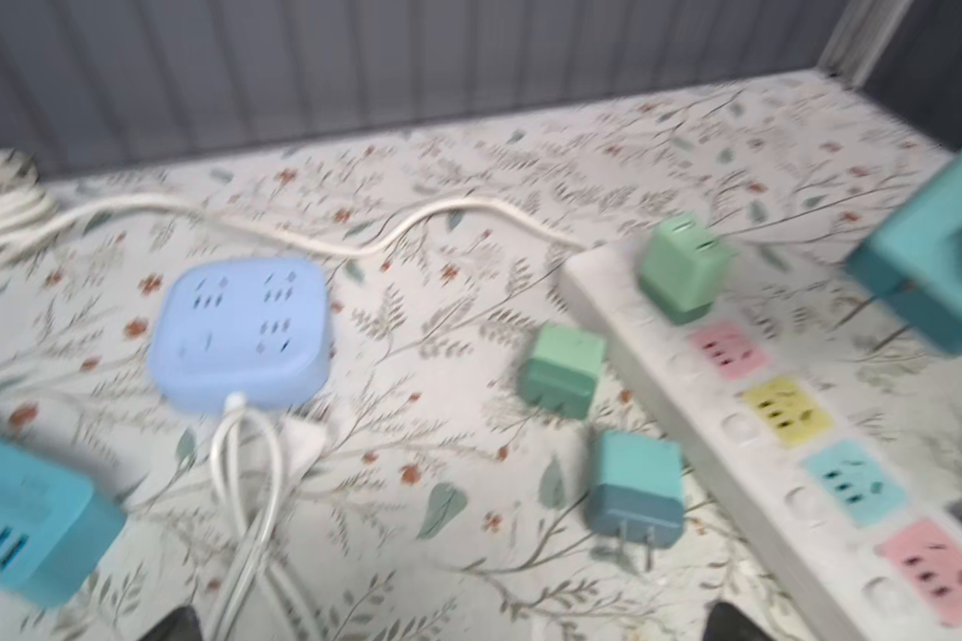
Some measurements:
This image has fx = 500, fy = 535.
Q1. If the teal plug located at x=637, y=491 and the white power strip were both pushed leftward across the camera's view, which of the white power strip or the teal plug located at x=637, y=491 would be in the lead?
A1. the teal plug

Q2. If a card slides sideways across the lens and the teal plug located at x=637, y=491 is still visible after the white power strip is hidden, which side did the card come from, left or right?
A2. right

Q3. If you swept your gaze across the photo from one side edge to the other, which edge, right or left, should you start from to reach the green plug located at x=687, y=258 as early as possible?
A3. right

